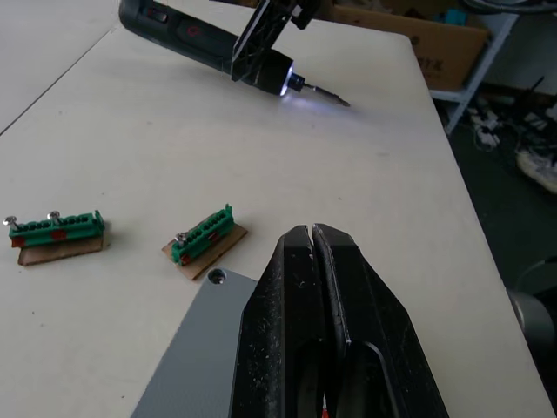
Would swinging the camera left bring the green connector closer to the middle of the image?
[1] no
[2] yes
[2]
Which side edge of the image is the small screw at [10, 221] not nearer to than the green connector, left or right?
[1] right
[2] left
[1]
